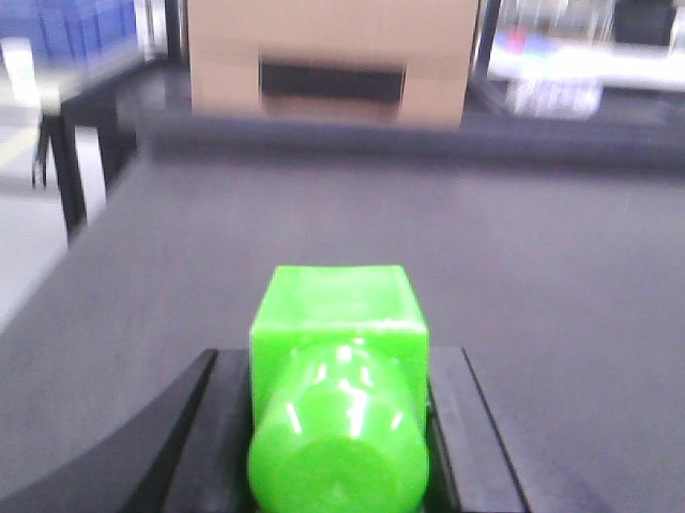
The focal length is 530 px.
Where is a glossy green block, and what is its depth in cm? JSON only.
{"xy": [340, 331], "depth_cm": 9.1}
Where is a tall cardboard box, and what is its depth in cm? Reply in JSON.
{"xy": [414, 43], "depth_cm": 82.8}
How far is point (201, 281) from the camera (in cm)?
57.1
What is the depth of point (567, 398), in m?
0.452
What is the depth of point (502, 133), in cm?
87.4
